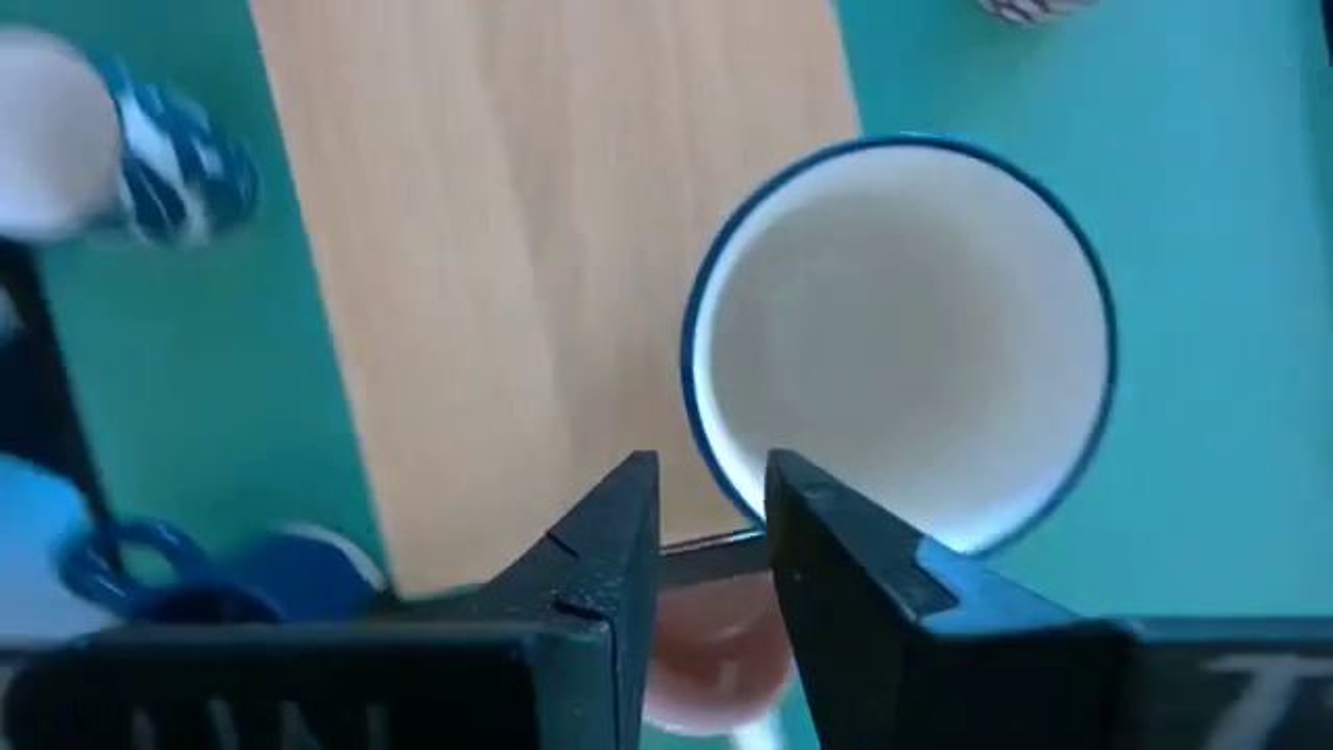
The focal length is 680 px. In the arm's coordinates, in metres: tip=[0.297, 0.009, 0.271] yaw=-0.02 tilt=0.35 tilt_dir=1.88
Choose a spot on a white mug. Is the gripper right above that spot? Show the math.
White mug: pixel (900, 336)
Going straight down, the gripper lands at: (740, 396)
Gap right in the image: about 0.039 m
Gap up in the image: about 0.027 m
Image right, in the arm's axes = (cos(yaw), sin(yaw)) = (cos(-0.02), sin(-0.02)) = (1.000, -0.020)
Image up, in the arm's axes = (-sin(yaw), cos(yaw)) = (0.020, 1.000)
Move = gap right * image right + gap up * image up = 0.039 * (1.000, -0.020) + 0.027 * (0.020, 1.000) = (0.040, 0.026) m
New position = tip + move = (0.297, 0.009) + (0.040, 0.026) = (0.337, 0.035) m
Length of the move = sqrt(0.040^2 + 0.026^2) = 0.048 m
Lined up (within 0.02 m)? 0.048 >= 0.02, so no
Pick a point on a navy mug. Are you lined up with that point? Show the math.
Navy mug: pixel (298, 580)
Going straight down, the gripper lands at: (740, 396)
Gap right in the image: about -0.224 m
Gap up in the image: about -0.094 m
Image right, in the arm's axes = (cos(yaw), sin(yaw)) = (cos(-0.02), sin(-0.02)) = (1.000, -0.020)
Image up, in the arm's axes = (-sin(yaw), cos(yaw)) = (0.020, 1.000)
Move = gap right * image right + gap up * image up = -0.224 * (1.000, -0.020) + (-0.094) * (0.020, 1.000) = (-0.226, -0.090) m
New position = tip + move = (0.297, 0.009) + (-0.226, -0.090) = (0.071, -0.081) m
Length of the move = sqrt((-0.226)^2 + (-0.090)^2) = 0.243 m
Lined up (within 0.02 m)? 0.243 >= 0.02, so no
